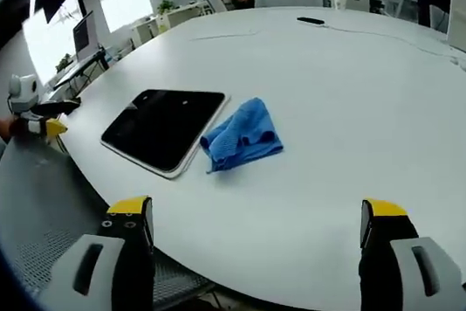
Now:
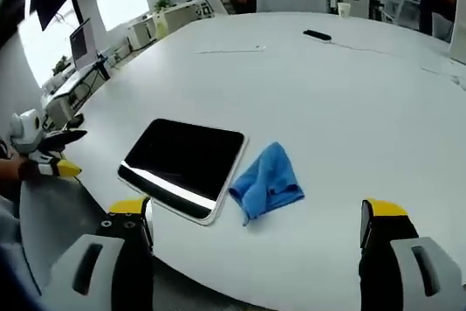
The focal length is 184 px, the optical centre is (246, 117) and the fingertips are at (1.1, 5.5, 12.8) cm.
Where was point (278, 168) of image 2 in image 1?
[255, 118]
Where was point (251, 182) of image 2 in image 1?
[222, 129]
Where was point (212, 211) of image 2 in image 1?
[180, 164]
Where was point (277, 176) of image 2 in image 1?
[252, 127]
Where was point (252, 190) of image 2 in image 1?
[221, 135]
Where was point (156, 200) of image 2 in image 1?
[130, 157]
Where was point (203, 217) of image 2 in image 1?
[170, 170]
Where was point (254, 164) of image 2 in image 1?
[230, 117]
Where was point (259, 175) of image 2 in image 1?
[232, 122]
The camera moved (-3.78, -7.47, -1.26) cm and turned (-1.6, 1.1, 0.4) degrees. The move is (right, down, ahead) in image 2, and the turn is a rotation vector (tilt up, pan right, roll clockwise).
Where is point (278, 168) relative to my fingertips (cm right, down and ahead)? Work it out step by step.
Same point in image 1: (255, 118)
Lens distortion: small
Corrected for the turn = (255, 118) rotated by (1.6, -1.1, -0.4) degrees = (251, 113)
Disparity in y = 113 - 168 = -55 px
Pixels from centre = 113 - 117 = -4 px
Depth = (focal length * move down - pixels from centre * move ahead) / disparity = (184 * (-7.47) - (-4) * (-1.26)) / (-55) = (-1374.48 - 5.04) / (-55) = -1379.52 / (-55) = 25.1 cm
Right of the camera: about 4.6 cm
Down from the camera: about 7.1 cm
Offset = (right, down, depth) - fingertips = (4.6, 7.1, 25.1) - (1.1, 5.5, 12.8) = (3.5, 1.6, 12.3) cm
If I closed now, would that point be between the fingertips? no
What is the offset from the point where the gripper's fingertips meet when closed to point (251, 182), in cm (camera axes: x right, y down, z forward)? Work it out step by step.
Same point in image 1: (222, 129)
Lens distortion: small
Corrected for the turn = (222, 129) rotated by (1.6, -1.1, -0.4) degrees = (219, 124)
Disparity in y = 124 - 182 = -58 px
Pixels from centre = 124 - 117 = 7 px
Depth = (focal length * move down - pixels from centre * move ahead) / disparity = (184 * (-7.47) - 7 * (-1.26)) / (-58) = (-1374.48 - (-8.82)) / (-58) = -1365.66 / (-58) = 23.5 cm
Right of the camera: about 0.8 cm
Down from the camera: about 8.5 cm
Offset = (right, down, depth) - fingertips = (0.8, 8.5, 23.5) - (1.1, 5.5, 12.8) = (-0.3, 3.0, 10.7) cm
If I closed now, would that point be between the fingertips? no
